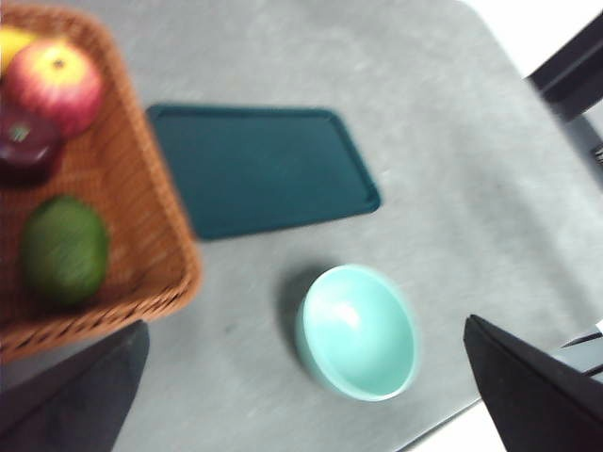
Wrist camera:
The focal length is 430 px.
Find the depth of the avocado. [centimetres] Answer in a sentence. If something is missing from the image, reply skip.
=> In camera coordinates, the avocado has a depth of 28.8 cm.
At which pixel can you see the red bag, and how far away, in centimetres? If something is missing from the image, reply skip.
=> skip
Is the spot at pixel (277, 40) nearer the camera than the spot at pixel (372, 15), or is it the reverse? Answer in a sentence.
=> Of the two, the spot at pixel (277, 40) and the spot at pixel (372, 15), the one nearest the camera is the spot at pixel (277, 40).
